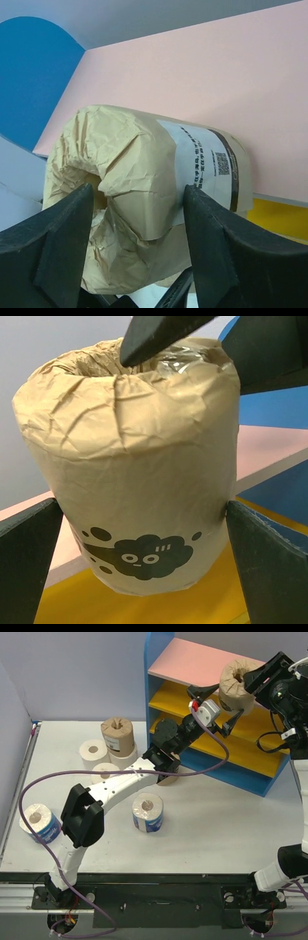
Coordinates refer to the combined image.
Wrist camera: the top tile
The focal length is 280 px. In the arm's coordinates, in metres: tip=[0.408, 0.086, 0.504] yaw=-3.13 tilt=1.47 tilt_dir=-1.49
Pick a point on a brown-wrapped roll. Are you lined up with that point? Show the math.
Brown-wrapped roll: at (129, 173)
Going straight down, the gripper lands at: (137, 187)
Gap right in the picture ≈ 0.011 m (measured in the arm's xy plane; from this camera angle, the point appears left of the landing spot)
Gap up in the picture ≈ -0.005 m (measured in the arm's xy plane; from this camera angle, the point appears above the landing spot)
Picture right, in the arm's axes = (cos(yaw), sin(yaw)) = (cos(-3.13), sin(-3.13)) = (-1.000, -0.012)
Picture up, in the arm's axes = (-sin(yaw), cos(yaw)) = (0.012, -1.000)
Move = gap right × picture right + gap up × picture up = 0.011 × (-1.000, -0.012) + (-0.005) × (0.012, -1.000) = (-0.011, 0.005) m
Target = tip + move = (0.408, 0.086) + (-0.011, 0.005) = (0.397, 0.091) m
Length of the move = √((-0.011)² + 0.005²) = 0.012 m
Lined up (within 0.02 m)? 0.012 < 0.02, so yes
